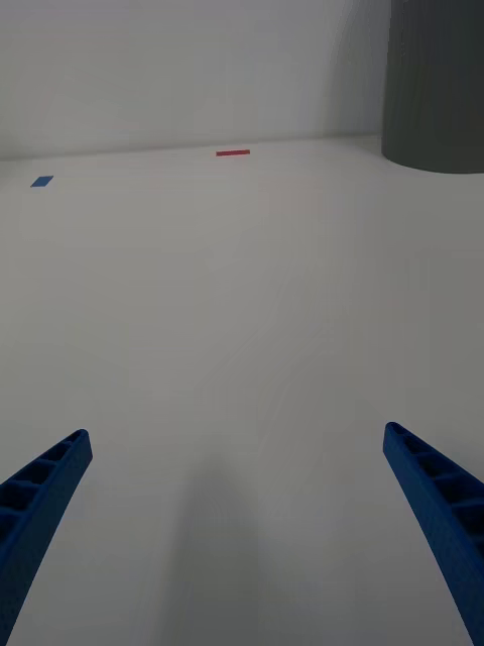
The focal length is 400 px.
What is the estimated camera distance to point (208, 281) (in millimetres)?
304

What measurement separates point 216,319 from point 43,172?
403 millimetres

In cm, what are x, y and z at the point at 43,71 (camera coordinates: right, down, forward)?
(-24.9, -32.2, 49.7)

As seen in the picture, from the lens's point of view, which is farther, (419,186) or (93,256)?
(419,186)

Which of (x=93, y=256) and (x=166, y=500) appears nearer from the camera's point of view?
(x=166, y=500)

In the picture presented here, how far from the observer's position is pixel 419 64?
403 millimetres

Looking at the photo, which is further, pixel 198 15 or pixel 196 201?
pixel 198 15

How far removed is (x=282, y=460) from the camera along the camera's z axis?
0.187 m

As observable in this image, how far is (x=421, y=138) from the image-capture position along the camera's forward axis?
0.436m

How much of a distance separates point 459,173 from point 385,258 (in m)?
0.209

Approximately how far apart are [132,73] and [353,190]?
1.064 ft

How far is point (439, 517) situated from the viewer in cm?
9.1

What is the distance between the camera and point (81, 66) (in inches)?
19.50

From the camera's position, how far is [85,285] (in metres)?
0.310

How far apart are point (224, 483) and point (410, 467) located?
0.096 m

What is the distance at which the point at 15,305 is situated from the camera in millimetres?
295

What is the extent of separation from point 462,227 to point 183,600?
348 mm

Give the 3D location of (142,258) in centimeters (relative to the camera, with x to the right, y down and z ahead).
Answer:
(-8.3, -5.6, 33.5)

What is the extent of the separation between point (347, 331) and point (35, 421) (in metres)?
0.189

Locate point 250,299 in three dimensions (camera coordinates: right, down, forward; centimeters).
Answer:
(0.7, -1.9, 28.4)

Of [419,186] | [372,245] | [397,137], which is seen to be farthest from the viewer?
[397,137]

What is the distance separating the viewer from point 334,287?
0.289 metres

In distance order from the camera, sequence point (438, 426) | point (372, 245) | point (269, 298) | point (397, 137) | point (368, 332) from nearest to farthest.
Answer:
point (438, 426), point (368, 332), point (269, 298), point (372, 245), point (397, 137)
